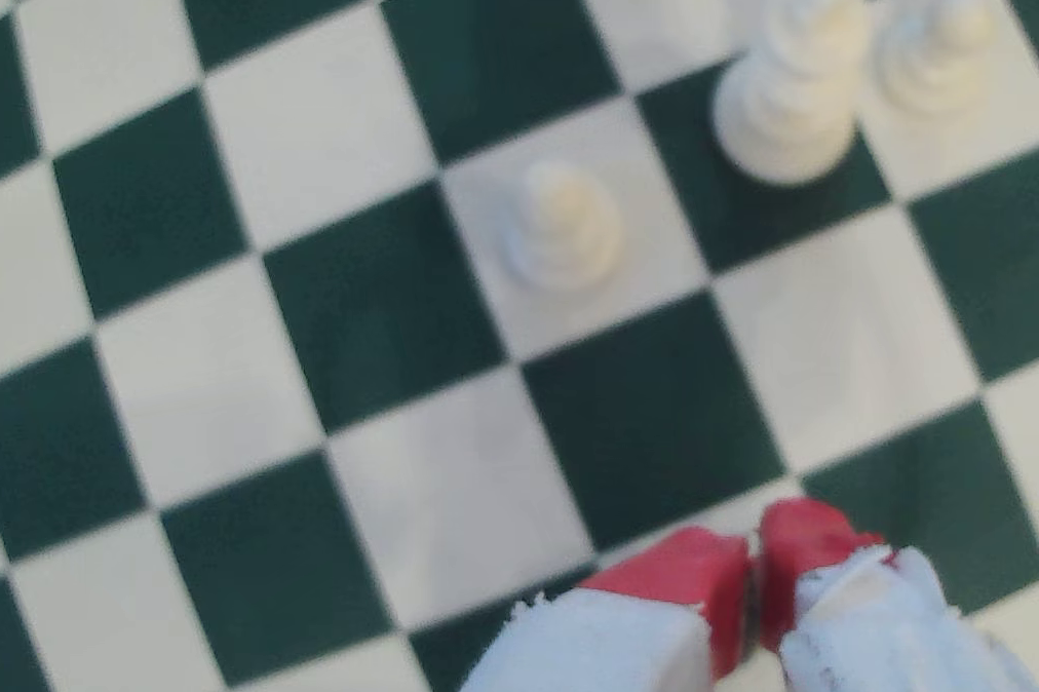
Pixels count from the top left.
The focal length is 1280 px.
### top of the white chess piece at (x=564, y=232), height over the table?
about 4.4 centimetres

